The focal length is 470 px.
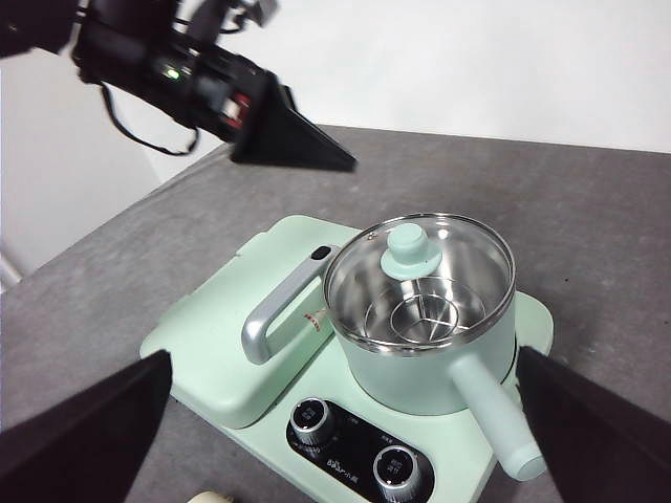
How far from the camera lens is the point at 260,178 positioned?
90.8 cm

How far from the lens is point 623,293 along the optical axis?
0.499 meters

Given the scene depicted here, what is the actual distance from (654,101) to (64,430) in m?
0.758

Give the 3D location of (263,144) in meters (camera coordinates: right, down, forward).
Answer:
(-0.060, -0.079, 0.353)

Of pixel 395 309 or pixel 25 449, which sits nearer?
pixel 25 449

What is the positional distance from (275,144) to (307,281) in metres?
0.146

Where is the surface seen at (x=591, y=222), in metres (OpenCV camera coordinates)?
(0.309, -0.034, 0.593)

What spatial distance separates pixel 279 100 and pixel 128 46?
10.4 cm

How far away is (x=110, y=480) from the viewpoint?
96 millimetres

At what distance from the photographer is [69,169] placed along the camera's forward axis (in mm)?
1406

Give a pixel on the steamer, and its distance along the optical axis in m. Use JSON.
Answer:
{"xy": [431, 346], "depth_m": 0.334}

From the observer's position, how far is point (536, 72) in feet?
2.313

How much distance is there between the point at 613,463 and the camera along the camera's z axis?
0.275 ft

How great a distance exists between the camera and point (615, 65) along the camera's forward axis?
637mm

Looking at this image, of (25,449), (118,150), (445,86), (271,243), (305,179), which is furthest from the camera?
(118,150)

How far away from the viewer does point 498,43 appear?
712 mm

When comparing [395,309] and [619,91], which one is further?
[619,91]

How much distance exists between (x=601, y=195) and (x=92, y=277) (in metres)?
0.773
